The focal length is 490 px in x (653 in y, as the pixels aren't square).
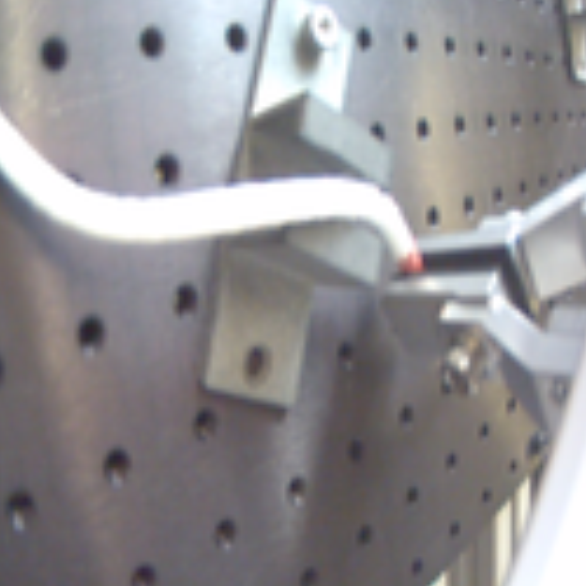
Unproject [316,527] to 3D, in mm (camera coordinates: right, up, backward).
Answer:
(7, -55, -148)

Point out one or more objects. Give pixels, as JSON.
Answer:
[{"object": "smooth white cable", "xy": [208, 213]}]

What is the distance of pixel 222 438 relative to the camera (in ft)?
0.420

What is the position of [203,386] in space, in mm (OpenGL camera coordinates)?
(-23, -18, -124)

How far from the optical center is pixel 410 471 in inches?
6.86

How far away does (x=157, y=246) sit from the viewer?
0.116m

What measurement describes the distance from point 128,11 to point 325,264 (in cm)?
6.7

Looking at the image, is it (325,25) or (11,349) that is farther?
(325,25)

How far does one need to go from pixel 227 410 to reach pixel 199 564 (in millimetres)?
33

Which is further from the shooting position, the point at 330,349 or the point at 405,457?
the point at 405,457

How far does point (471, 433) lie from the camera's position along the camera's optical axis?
19.8 centimetres

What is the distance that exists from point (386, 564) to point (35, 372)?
131 mm

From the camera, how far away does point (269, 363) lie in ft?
0.436

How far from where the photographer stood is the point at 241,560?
0.132m

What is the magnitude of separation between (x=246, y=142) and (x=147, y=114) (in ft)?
0.088

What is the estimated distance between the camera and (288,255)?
0.116 meters

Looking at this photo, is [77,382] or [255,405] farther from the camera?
[255,405]

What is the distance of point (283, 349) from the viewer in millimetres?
135
